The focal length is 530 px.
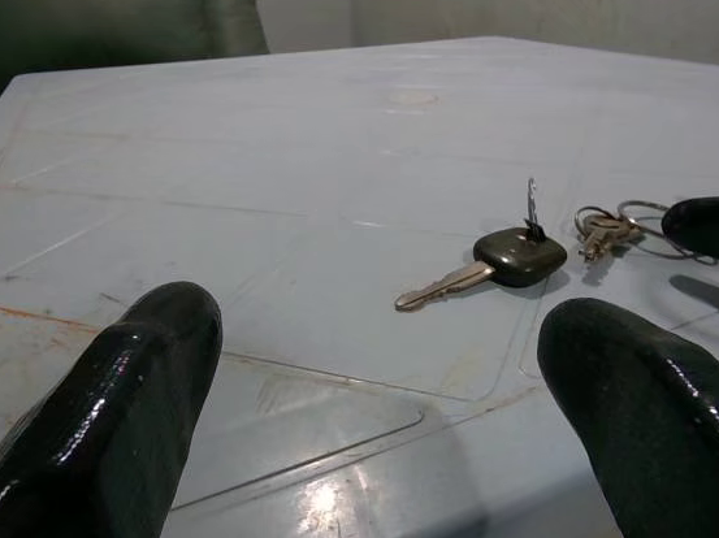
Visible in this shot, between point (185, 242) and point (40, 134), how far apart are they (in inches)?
11.31

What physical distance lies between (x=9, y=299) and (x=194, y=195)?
0.410ft

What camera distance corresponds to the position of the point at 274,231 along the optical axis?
10.69 inches

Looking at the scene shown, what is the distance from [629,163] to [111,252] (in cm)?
31.2

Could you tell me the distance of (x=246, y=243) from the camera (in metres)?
0.26

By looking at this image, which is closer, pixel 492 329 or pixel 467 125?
pixel 492 329

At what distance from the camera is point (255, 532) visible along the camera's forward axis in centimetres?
12.5

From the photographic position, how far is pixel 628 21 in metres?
0.92

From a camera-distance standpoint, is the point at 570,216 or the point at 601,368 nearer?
the point at 601,368

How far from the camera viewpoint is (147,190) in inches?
12.90

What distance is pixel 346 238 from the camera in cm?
26.2

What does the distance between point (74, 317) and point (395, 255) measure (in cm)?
13.7

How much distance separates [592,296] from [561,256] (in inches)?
0.94

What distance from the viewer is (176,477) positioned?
8.2 centimetres

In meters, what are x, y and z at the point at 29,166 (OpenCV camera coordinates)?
(-0.239, -0.074, 0.376)

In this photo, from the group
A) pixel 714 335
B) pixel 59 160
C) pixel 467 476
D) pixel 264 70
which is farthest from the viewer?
pixel 264 70

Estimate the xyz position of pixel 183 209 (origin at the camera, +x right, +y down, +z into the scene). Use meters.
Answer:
(-0.099, -0.034, 0.299)

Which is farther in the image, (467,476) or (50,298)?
(50,298)

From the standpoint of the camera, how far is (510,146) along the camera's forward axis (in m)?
0.38

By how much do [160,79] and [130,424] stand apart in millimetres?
693

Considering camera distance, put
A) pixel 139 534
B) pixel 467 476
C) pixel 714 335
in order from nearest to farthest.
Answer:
pixel 139 534
pixel 467 476
pixel 714 335

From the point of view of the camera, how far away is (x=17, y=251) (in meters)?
0.26

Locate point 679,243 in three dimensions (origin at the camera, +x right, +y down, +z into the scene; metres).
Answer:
(0.135, -0.011, 0.227)
